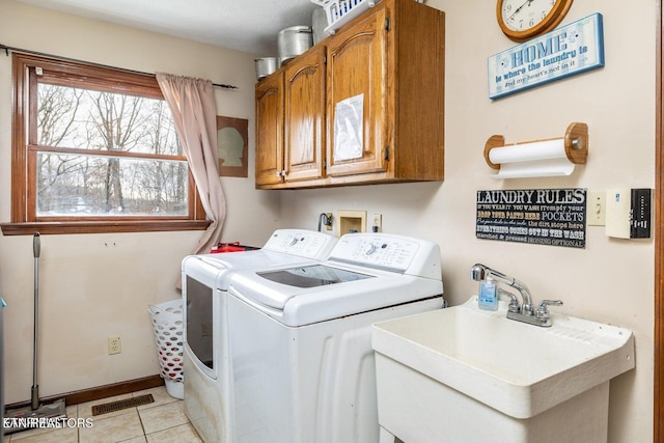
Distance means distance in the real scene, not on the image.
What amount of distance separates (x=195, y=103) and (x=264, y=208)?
95cm

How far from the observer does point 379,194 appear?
2.21 m

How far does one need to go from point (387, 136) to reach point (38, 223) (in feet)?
7.12

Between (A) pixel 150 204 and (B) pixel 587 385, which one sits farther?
(A) pixel 150 204

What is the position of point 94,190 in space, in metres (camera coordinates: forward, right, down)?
(2.53, -1.58, -0.21)

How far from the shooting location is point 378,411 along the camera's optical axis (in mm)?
1318

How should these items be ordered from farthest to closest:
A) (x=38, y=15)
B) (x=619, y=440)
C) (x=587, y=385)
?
1. (x=38, y=15)
2. (x=619, y=440)
3. (x=587, y=385)

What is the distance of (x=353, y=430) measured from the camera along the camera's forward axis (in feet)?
4.42

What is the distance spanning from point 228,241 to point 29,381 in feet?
4.87

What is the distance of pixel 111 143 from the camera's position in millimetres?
2568

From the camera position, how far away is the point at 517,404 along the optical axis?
0.84 meters

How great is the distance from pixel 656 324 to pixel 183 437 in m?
2.24

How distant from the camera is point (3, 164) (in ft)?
7.34

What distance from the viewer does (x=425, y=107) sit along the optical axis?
1714 millimetres

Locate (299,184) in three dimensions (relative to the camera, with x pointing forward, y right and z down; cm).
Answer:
(236, -20, -23)

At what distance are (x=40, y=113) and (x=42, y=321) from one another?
51.1 inches

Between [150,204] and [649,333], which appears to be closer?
[649,333]

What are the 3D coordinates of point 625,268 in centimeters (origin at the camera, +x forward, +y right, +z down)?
(118, 91, 15)

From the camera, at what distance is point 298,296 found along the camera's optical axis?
1.29 meters

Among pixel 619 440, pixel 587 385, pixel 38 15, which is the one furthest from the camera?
pixel 38 15

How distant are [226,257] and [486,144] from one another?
1.44m

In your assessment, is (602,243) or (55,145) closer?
(602,243)

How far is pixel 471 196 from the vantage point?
5.45ft
